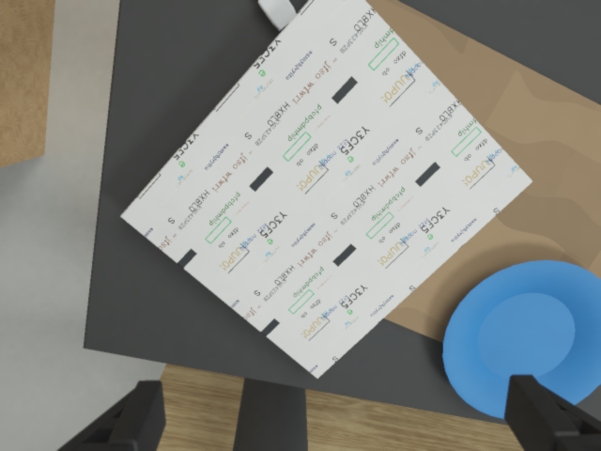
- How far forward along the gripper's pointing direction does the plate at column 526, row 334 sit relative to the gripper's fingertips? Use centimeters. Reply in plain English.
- Something like 24.0 centimeters.
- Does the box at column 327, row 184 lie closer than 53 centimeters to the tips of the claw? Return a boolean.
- True
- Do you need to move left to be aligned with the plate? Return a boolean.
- False
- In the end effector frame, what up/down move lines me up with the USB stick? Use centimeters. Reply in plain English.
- Target offset 11.4 centimeters up.
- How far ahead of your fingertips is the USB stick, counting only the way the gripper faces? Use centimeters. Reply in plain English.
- About 24.0 centimeters, forward only.
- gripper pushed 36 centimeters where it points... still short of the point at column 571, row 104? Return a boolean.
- False
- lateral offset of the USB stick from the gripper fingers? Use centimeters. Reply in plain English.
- For the USB stick: 1.9 centimeters to the left.
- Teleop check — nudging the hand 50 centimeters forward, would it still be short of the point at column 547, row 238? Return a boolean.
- False
